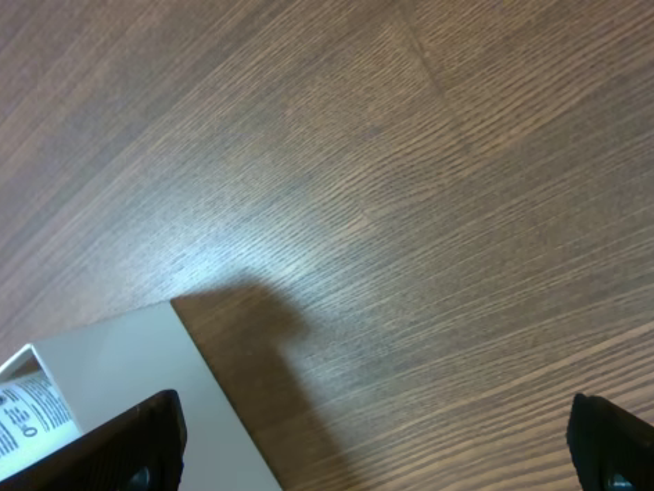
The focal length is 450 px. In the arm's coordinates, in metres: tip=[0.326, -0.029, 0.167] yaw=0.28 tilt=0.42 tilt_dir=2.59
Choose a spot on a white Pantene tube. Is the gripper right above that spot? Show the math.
White Pantene tube: at (11, 425)
Going straight down, the gripper lands at: (478, 273)
Offset right in the image: about -0.234 m
Offset up in the image: about -0.079 m
Image right, in the arm's axes = (cos(yaw), sin(yaw)) = (cos(0.28), sin(0.28)) = (0.961, 0.276)
Image up, in the arm's axes = (-sin(yaw), cos(yaw)) = (-0.276, 0.961)
Move = offset right * image right + offset up * image up = -0.234 * (0.961, 0.276) + (-0.079) * (-0.276, 0.961) = (-0.203, -0.141) m
Target = tip + move = (0.326, -0.029) + (-0.203, -0.141) = (0.123, -0.170) m
Distance to move = sqrt((-0.203)^2 + (-0.141)^2) = 0.247 m
Lined up (within 0.02 m)? 0.247 >= 0.02, so no
